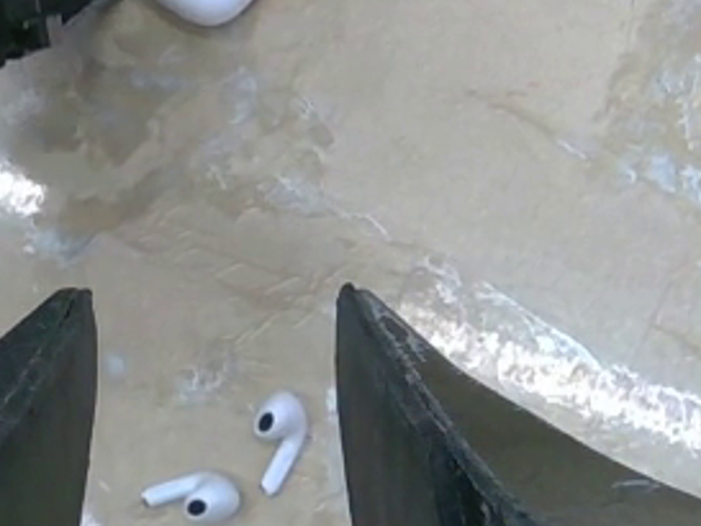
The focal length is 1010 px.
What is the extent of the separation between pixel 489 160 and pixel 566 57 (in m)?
0.045

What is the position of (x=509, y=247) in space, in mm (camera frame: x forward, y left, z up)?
(336, -50, 5)

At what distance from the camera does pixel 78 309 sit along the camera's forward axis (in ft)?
0.433

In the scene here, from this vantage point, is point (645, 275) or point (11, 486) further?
point (645, 275)

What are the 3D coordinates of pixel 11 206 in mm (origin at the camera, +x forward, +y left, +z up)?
(354, 123, 20)

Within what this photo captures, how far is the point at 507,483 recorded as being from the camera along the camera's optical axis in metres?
0.080

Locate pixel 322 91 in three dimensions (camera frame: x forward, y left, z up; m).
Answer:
(0.354, 0.010, 0.061)

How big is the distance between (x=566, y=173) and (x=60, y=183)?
0.175 m

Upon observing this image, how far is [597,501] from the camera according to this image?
76 mm

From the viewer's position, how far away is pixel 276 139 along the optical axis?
1.153 ft

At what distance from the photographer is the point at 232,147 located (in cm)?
35.2

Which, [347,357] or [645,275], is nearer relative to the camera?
[347,357]

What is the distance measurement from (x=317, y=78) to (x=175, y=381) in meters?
0.116

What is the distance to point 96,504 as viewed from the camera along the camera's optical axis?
0.327 meters

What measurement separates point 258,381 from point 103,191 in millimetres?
88

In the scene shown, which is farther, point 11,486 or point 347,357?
point 347,357

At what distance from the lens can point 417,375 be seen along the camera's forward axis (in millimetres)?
108

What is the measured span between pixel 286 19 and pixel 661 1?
0.128m

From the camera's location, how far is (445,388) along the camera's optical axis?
0.345ft

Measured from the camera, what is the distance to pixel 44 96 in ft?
1.192

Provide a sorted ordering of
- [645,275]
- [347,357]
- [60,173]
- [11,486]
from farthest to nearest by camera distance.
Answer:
[60,173] > [645,275] > [347,357] > [11,486]

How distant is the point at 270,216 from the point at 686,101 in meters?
0.142

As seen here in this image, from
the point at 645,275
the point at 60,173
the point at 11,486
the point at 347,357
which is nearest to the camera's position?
the point at 11,486
